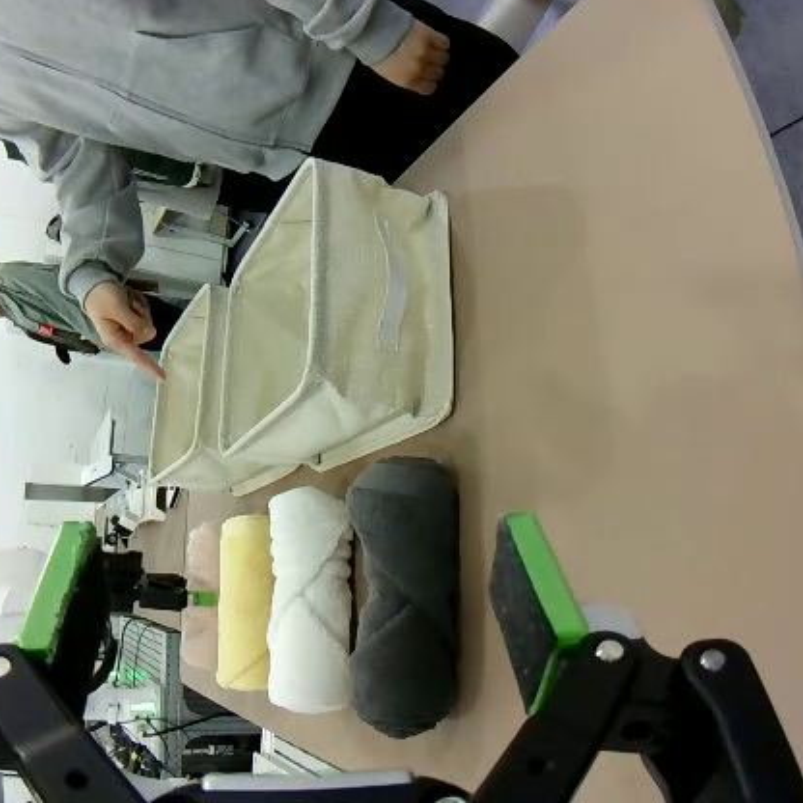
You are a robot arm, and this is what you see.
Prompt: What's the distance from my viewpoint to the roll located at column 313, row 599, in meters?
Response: Around 0.617 m

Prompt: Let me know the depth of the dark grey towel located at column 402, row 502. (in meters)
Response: Around 0.507 m

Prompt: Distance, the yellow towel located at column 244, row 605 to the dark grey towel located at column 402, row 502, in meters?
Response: Around 0.366 m

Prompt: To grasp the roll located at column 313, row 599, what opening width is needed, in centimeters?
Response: Around 7.2 cm

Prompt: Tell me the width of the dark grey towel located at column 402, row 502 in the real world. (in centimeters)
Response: Around 6.7 cm

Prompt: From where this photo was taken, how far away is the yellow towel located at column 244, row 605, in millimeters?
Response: Around 786 mm

